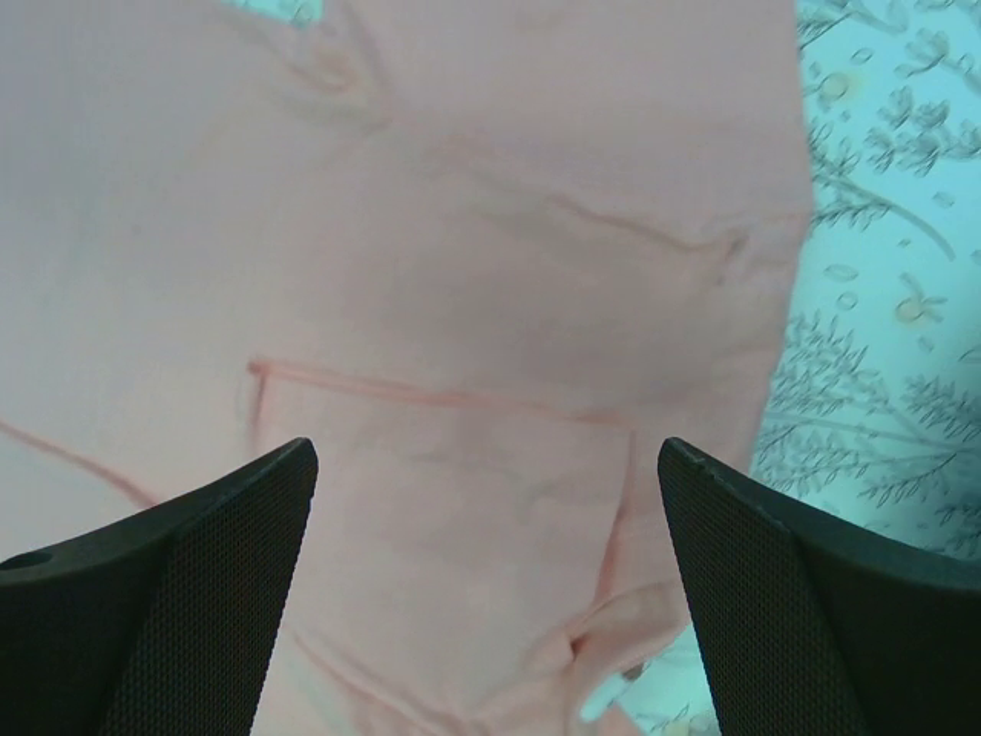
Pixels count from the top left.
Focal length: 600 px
Prompt: Does the ray from the fingers go within 0.02 meters of the pink cloth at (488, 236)? Return a boolean.
Response: False

Prompt: What's the approach-axis offset to the pink cloth from the fingertips? Roughly is fine.
Response: 0.13 meters

